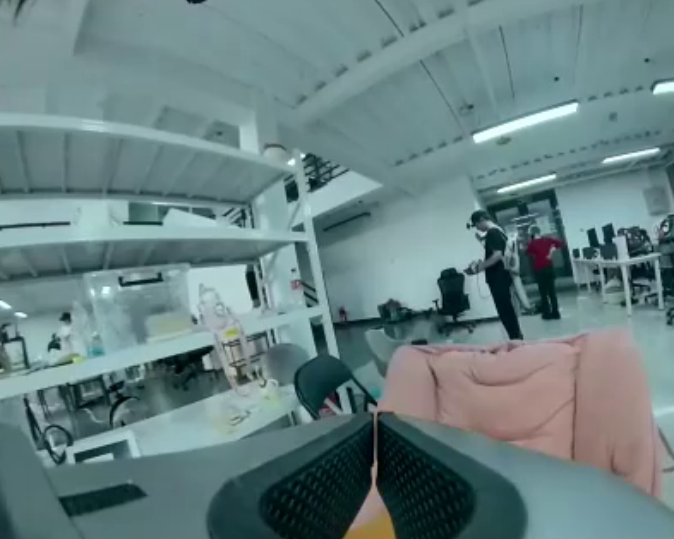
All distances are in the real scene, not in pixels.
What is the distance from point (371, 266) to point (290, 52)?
4251 mm

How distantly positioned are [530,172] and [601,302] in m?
2.866

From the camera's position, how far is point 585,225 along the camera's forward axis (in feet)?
13.422

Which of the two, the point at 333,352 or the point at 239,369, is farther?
the point at 333,352

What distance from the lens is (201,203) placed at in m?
1.683

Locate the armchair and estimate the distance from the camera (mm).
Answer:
[530,393], 454 mm

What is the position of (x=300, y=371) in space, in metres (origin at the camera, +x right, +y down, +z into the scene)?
(-0.169, 0.454, 1.118)

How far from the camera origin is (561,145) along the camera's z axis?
3.343 meters

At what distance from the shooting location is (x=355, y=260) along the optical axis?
5.669 m

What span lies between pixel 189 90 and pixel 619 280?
571.4 centimetres

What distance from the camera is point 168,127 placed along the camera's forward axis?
2.967m

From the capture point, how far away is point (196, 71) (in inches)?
64.02

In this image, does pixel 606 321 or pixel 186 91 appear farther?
pixel 606 321

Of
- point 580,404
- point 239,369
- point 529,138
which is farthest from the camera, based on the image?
point 529,138

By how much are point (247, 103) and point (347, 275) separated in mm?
4263

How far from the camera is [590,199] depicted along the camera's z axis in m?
3.974

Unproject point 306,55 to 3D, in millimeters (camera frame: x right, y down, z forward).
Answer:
(-296, -1698, 1778)

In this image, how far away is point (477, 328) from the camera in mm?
3879
